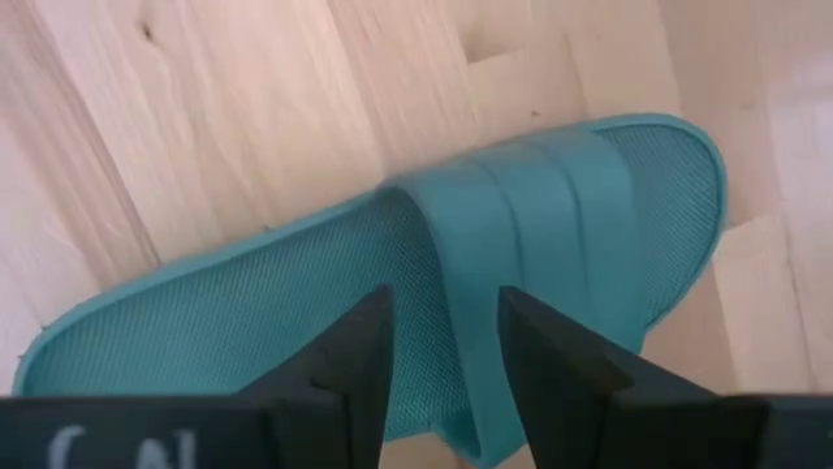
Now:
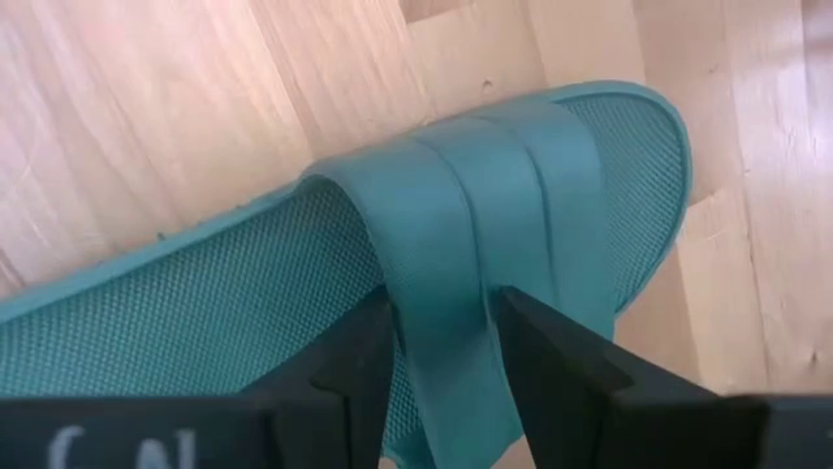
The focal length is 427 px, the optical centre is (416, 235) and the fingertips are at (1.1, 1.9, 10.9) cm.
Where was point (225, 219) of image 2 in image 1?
[314, 219]
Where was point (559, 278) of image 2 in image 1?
[592, 288]
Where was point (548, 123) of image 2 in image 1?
[586, 151]
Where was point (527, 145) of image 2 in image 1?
[566, 169]
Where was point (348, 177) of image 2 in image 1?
[415, 189]
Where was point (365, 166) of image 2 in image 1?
[429, 180]
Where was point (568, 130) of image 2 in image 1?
[603, 158]
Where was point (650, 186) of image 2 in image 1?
[686, 209]
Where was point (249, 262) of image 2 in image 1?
[335, 251]
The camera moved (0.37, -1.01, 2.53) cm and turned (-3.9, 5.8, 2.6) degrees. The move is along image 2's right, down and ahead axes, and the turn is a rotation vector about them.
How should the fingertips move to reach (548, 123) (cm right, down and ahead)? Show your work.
Same point in image 1: (586, 151)
Lens distortion: small
Without the rotation = (586, 151) rotated by (3.9, -5.8, -2.6) degrees = (535, 117)
Parallax in x = 535 - 548 = -13 px
Pixels from centre = 535 - 416 = 119 px
Depth = (focal length * move right - pixels from centre * move ahead) / parallax = (427 * 0.37 - 119 * 2.53) / (-13) = (157.99 - 301.07) / (-13) = -143.08 / (-13) = 11.0 cm
Right of the camera = (x - centre x) * depth / focal length = (548 - 416) * 11.0 / 427 = 3.4 cm
Down from the camera = (y - centre y) * depth / focal length = (123 - 235) * 11.0 / 427 = -2.9 cm
From the fingertips = (right, down, depth) - fingertips = (3.4, -2.9, 11.0) - (1.1, 1.9, 10.9) = (2.3, -4.8, 0.1) cm
Between the fingers? no
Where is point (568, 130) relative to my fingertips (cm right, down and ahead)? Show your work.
Same point in image 1: (603, 158)
Lens distortion: small
Without the rotation = (603, 158) rotated by (3.9, -5.8, -2.6) degrees = (552, 124)
Parallax in x = 552 - 568 = -16 px
Pixels from centre = 552 - 416 = 136 px
Depth = (focal length * move right - pixels from centre * move ahead) / parallax = (427 * 0.37 - 136 * 2.53) / (-16) = (157.99 - 344.08) / (-16) = -186.09 / (-16) = 11.6 cm
Right of the camera = (x - centre x) * depth / focal length = (568 - 416) * 11.6 / 427 = 4.1 cm
Down from the camera = (y - centre y) * depth / focal length = (130 - 235) * 11.6 / 427 = -2.9 cm
From the fingertips = (right, down, depth) - fingertips = (4.1, -2.9, 11.6) - (1.1, 1.9, 10.9) = (3.0, -4.8, 0.7) cm
Between the fingers? no
